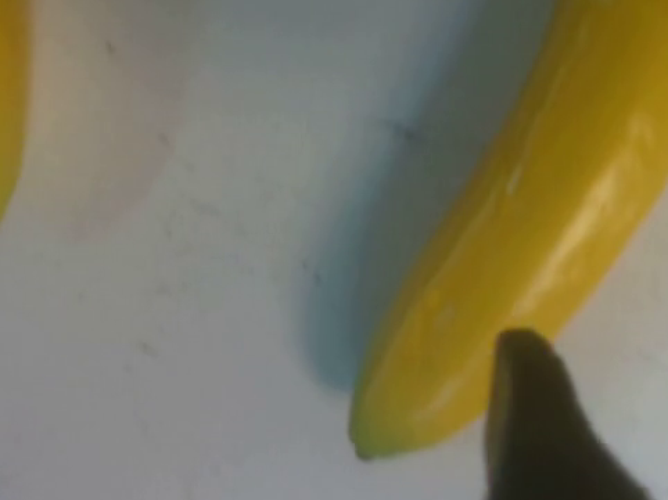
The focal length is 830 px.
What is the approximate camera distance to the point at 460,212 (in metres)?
0.176

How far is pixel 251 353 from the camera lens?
21.7 cm

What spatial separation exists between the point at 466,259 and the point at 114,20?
0.335 ft

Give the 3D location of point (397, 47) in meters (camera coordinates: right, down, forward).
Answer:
(0.015, -0.047, 0.194)

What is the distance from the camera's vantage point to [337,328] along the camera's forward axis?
213mm

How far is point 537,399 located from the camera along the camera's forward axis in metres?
0.095

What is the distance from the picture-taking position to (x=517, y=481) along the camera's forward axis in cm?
7.9

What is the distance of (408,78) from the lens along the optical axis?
0.195m

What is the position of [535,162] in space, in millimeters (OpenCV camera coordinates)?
(40, -17, 164)

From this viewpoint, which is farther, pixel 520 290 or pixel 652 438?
pixel 652 438

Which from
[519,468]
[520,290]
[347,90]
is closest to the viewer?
[519,468]

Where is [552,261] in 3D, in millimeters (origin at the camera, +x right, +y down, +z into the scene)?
(43, 2, 166)

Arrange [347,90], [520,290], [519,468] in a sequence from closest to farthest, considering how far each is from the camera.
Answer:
[519,468]
[520,290]
[347,90]

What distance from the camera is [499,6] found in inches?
7.47

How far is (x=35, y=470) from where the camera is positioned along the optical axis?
23.2 centimetres

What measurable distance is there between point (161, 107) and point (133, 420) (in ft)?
0.278

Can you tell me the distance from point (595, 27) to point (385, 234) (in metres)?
0.071

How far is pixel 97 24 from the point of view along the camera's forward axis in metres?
0.200

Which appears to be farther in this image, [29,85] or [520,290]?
[29,85]

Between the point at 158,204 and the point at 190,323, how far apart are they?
3.2 centimetres

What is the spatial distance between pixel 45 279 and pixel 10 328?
0.058 ft

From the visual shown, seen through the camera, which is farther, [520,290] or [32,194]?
[32,194]
